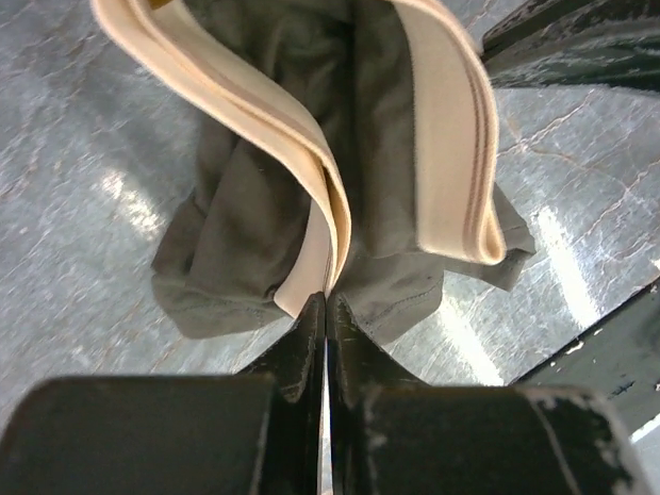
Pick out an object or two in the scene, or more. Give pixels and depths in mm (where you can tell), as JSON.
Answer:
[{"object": "underwear", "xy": [241, 240], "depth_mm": 169}, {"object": "cream waistband", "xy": [324, 223]}]

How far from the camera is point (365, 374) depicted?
3.13 inches

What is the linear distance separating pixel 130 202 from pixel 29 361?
0.278ft

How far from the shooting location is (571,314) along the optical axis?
0.842ft

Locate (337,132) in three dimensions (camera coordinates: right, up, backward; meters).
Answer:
(0.003, 0.045, -0.165)

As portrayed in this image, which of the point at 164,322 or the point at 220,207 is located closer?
the point at 220,207

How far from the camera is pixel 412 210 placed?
14.4cm

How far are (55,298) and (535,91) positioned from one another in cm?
23.6

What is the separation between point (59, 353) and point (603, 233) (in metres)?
0.290

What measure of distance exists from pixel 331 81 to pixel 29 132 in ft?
0.372

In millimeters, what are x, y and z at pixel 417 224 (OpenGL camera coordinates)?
(30, 8, -144)

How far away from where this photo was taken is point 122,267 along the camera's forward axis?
0.177 meters

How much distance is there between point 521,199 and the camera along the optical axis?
0.714 ft

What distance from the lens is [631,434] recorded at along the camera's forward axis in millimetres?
310

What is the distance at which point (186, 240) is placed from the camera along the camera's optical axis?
171mm

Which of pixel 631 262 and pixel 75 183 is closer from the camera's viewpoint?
pixel 75 183

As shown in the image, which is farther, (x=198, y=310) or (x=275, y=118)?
(x=198, y=310)

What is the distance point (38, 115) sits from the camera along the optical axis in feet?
0.495
